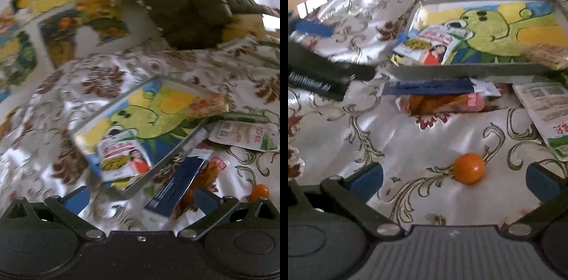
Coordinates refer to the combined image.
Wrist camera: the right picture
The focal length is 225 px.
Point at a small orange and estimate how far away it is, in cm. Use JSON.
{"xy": [469, 167], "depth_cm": 23.4}
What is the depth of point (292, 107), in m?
0.311
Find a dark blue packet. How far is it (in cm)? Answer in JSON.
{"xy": [430, 86], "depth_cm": 32.4}
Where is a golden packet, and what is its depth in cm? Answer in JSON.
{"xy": [554, 53], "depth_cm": 32.3}
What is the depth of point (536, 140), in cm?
26.6
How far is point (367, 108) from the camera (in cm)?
34.3
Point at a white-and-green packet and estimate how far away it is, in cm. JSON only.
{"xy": [563, 118], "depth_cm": 27.9}
